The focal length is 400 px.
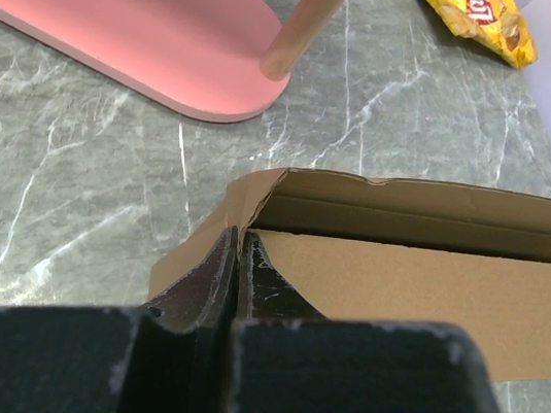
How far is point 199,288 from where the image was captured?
3.55 inches

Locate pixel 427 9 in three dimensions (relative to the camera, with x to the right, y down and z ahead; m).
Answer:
(0.239, -0.309, 0.628)

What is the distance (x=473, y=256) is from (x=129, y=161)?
0.27m

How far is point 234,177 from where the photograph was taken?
0.38 metres

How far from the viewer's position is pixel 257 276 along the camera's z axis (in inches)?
3.91

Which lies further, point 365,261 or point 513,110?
point 513,110

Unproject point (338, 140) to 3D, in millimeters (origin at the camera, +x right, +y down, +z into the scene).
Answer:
(70, -74, 456)

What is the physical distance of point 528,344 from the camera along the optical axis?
0.697 feet

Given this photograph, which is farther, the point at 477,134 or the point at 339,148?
the point at 477,134

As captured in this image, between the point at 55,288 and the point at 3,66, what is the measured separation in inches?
7.54

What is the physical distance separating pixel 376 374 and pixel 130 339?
0.068ft

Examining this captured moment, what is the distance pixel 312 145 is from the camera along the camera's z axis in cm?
43.7

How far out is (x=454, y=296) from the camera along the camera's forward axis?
19.9 centimetres

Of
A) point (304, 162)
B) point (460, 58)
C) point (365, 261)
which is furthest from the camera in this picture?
point (460, 58)

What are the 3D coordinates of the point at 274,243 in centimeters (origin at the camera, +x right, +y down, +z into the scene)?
(-0.1, 1.5, 16.5)

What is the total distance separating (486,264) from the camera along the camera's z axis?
0.21 metres

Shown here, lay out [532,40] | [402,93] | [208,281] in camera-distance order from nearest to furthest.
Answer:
[208,281], [402,93], [532,40]

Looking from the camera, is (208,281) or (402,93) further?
(402,93)

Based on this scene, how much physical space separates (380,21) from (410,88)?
0.359 ft

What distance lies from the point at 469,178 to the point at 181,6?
0.41 metres

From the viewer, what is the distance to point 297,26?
0.34 metres

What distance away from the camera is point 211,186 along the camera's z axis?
37.0 centimetres

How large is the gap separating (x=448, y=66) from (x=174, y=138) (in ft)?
1.46
